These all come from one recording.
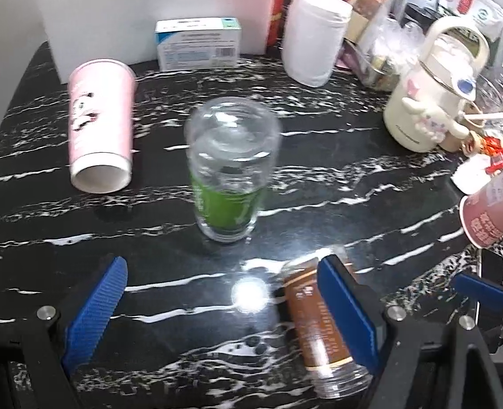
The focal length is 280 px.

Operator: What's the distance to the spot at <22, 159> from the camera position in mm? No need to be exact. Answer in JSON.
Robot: {"value_mm": 274}
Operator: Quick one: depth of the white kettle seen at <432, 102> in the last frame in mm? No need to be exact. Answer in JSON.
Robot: {"value_mm": 269}
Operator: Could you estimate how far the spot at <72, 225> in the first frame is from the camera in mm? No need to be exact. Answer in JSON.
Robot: {"value_mm": 249}
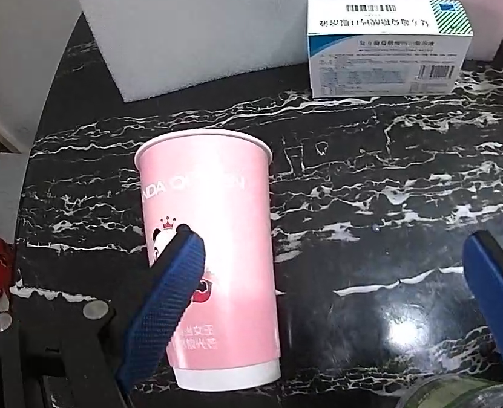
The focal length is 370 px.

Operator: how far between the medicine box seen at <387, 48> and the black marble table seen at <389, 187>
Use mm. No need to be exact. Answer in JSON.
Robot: {"value_mm": 103}
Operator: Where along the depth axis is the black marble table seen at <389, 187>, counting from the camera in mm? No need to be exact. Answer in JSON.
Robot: {"value_mm": 259}
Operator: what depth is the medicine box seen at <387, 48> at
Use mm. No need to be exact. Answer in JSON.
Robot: {"value_mm": 236}
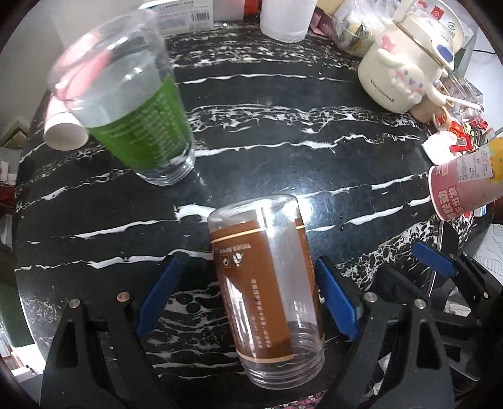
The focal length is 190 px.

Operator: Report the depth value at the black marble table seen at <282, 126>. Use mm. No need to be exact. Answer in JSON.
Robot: {"value_mm": 183}
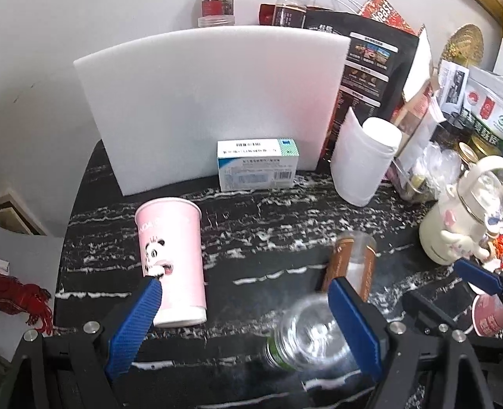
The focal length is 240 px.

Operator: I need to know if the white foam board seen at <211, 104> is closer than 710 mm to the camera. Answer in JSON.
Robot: {"value": true}
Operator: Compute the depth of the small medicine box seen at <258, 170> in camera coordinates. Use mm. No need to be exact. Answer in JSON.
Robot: {"value_mm": 370}
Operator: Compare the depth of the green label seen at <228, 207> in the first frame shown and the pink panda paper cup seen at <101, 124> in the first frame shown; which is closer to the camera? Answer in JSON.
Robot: {"value": "green label"}
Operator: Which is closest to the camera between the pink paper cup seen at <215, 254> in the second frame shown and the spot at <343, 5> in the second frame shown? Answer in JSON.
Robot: {"value": "pink paper cup seen at <215, 254> in the second frame shown"}
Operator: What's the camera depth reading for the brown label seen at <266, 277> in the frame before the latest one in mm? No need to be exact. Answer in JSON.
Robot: {"value_mm": 90}
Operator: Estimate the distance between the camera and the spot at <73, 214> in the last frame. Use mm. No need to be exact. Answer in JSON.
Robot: {"value_mm": 361}
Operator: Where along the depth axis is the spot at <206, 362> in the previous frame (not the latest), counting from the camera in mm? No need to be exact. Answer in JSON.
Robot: {"value_mm": 126}
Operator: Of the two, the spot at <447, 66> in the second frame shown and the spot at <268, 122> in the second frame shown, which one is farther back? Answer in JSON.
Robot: {"value": "spot at <268, 122> in the second frame shown"}
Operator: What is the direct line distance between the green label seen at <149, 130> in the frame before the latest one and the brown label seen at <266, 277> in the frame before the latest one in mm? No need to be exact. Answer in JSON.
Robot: {"value_mm": 97}
